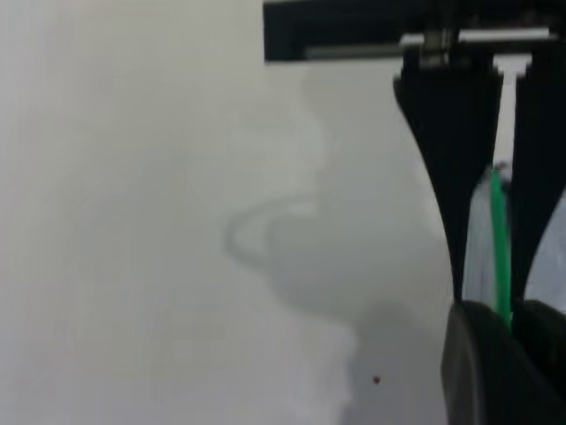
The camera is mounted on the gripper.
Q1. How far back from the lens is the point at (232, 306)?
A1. 337 mm.

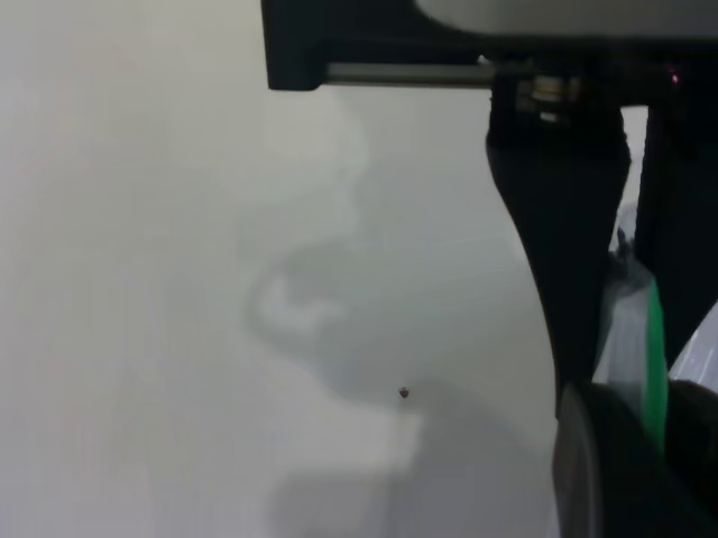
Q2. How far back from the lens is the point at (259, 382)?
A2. 309 mm.

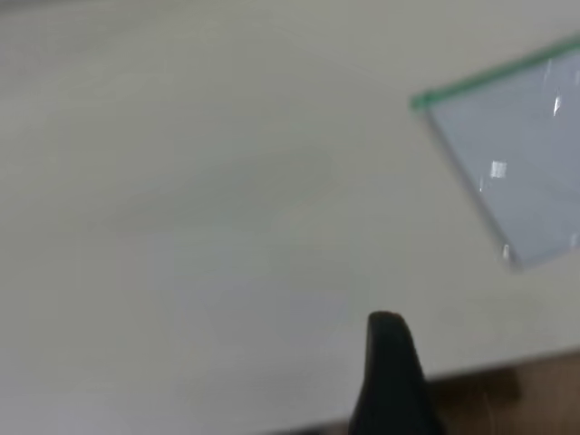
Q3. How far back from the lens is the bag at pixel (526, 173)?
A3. 625 mm.

